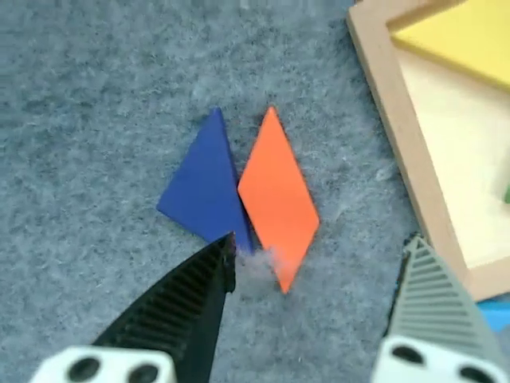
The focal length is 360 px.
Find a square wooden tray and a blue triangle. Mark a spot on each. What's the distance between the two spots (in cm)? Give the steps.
Square wooden tray: at (434, 109), depth ≈ 13.1 cm
Blue triangle: at (201, 199), depth ≈ 14.0 cm
Offset across the image ≈ 9.2 cm
Depth offset = 14.0 − 13.1 = 0.9 cm
Distance = √(offset across the image² + depth offset²) = √(9.2² + 0.9²) = 9.2 cm
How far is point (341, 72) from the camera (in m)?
0.134
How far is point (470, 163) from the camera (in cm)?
13.4
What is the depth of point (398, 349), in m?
0.073
